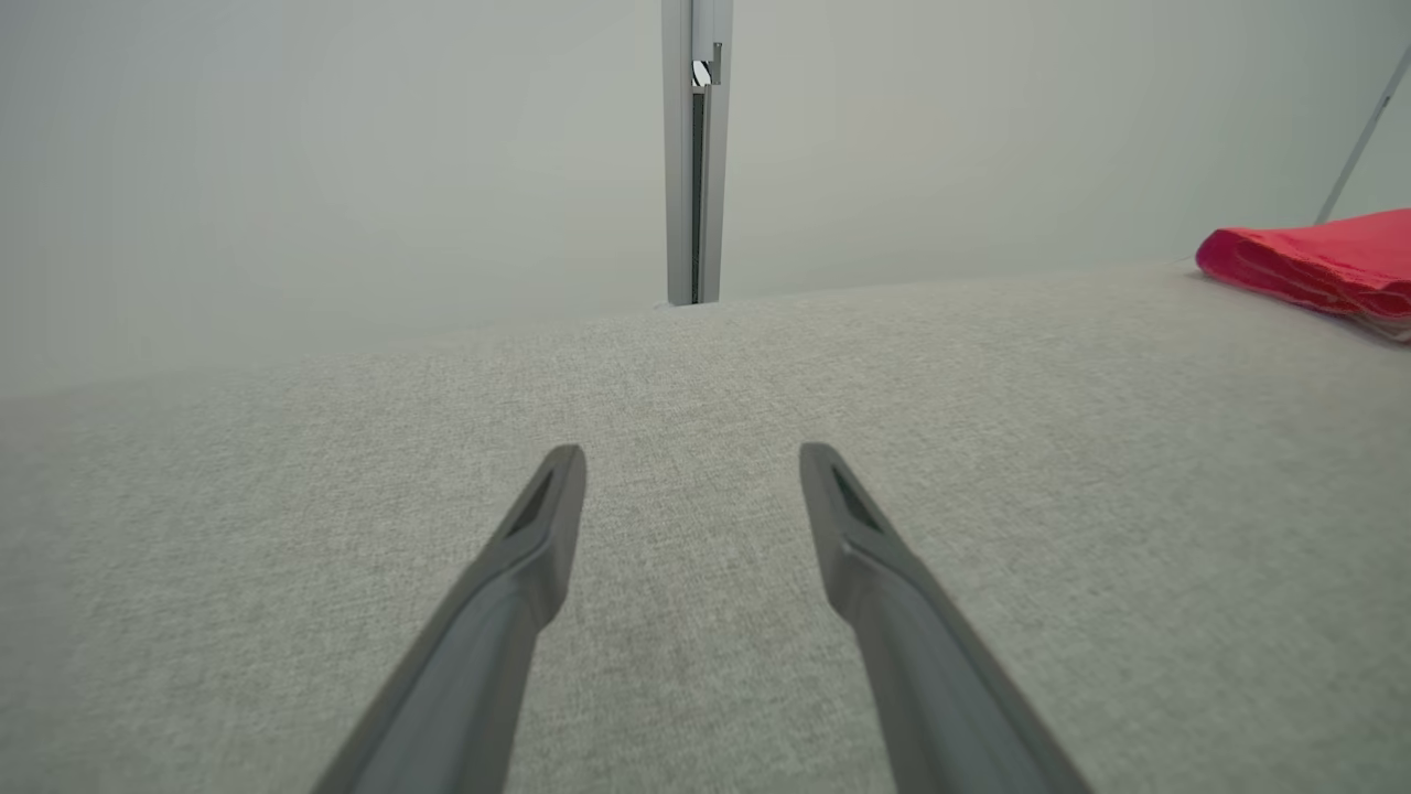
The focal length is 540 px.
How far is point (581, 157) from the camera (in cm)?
53.6
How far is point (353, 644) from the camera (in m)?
0.123
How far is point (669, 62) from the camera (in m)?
0.513
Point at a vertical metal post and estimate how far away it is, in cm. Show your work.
Position in the image: (698, 233)
Edge pixels: (666, 152), (724, 152)
Span in pixels = 724 - 666 = 58 px
Real span ≈ 6.1 cm
Distance = focal length × real span / span in pixels = 540 × 6.1 / 58 = 56.8 cm
